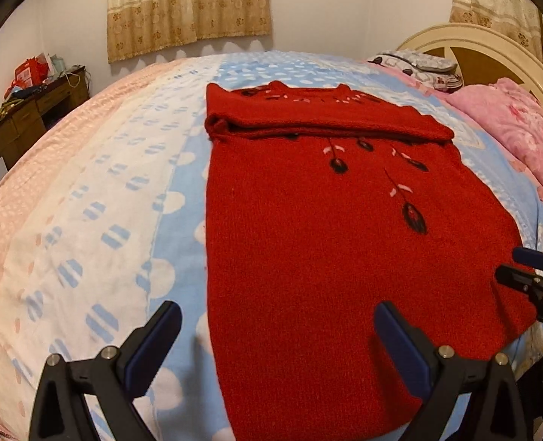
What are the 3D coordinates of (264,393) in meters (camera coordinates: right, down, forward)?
(-0.004, 0.085, 0.091)

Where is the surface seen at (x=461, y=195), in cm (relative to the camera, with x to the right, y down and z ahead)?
(21.2, -3.2, 19.4)

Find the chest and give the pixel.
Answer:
(34, 119)

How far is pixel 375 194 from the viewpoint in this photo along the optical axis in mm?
184

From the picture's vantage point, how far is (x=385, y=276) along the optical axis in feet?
0.44

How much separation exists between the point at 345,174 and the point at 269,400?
7.38 inches

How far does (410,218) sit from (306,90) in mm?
358

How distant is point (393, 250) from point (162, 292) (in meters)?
0.16

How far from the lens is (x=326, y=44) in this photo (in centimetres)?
167.5

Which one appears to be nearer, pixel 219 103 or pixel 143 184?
pixel 143 184

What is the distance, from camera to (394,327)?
81 mm

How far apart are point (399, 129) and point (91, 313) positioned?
38.7cm

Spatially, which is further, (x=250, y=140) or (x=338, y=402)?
(x=250, y=140)

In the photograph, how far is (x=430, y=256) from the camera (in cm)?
14.4

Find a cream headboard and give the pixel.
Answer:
[483, 43]

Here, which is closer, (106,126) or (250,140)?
(250,140)

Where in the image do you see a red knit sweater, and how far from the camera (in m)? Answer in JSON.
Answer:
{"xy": [320, 243], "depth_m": 0.149}

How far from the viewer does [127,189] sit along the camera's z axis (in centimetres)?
19.8

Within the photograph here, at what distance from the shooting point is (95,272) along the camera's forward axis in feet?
0.45

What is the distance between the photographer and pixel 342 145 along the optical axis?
0.24 metres
